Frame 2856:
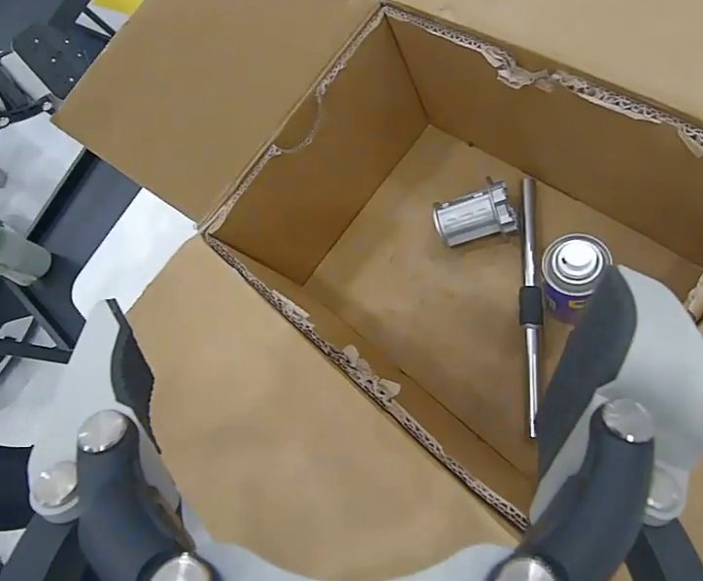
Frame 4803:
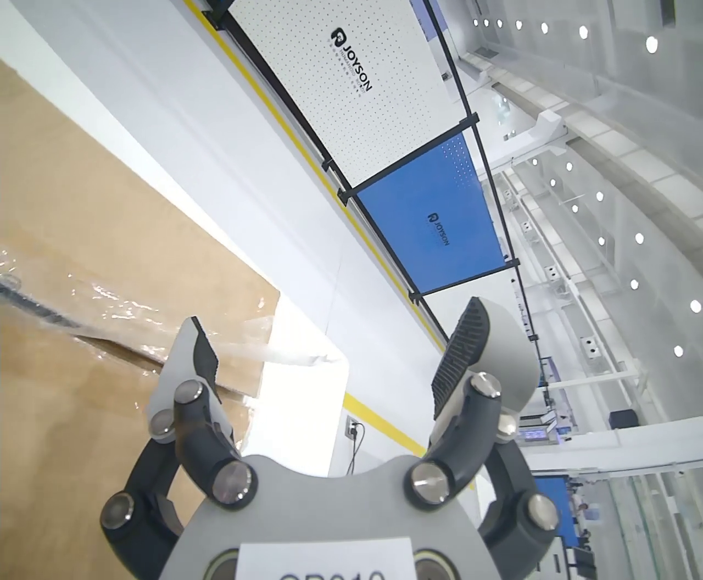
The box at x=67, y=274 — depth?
14.1 centimeters
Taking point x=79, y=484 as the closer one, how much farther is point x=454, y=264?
275.2 centimeters
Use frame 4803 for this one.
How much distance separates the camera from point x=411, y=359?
264.3 centimeters
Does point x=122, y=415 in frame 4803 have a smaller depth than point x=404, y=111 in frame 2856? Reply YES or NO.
YES
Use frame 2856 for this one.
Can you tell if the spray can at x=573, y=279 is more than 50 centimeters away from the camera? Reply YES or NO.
NO
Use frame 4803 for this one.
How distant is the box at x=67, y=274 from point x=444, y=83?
227.8 centimeters
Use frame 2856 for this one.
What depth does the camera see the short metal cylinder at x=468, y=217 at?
40.9 centimeters
